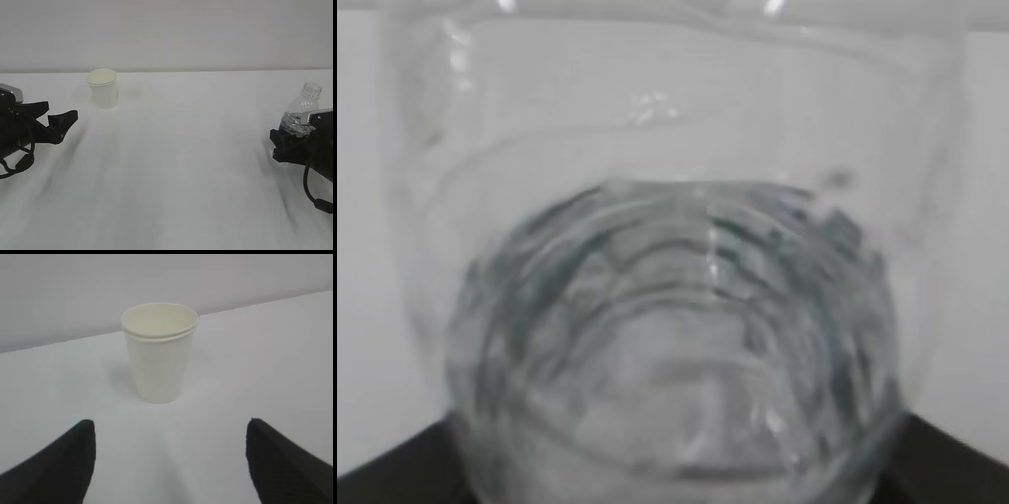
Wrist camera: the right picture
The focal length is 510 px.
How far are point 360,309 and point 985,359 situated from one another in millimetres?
230

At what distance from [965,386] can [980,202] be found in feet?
0.323

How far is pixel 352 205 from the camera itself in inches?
10.01

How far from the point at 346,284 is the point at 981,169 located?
0.945ft

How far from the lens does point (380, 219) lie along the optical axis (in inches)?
9.70

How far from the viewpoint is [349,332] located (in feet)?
0.653

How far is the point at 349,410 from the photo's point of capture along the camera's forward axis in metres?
0.173

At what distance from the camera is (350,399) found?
17.6 cm

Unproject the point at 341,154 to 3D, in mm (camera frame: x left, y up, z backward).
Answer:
(183, 43, -284)

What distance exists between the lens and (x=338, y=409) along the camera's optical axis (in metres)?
0.174

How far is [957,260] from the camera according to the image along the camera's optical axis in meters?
0.202

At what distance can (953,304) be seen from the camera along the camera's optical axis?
18.7 centimetres

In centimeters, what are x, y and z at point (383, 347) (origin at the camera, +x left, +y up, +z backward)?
(10.8, -4.2, -19.3)

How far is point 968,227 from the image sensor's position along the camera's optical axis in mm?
215

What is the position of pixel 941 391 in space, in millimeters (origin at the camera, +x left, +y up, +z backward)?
(-82, -49, -161)
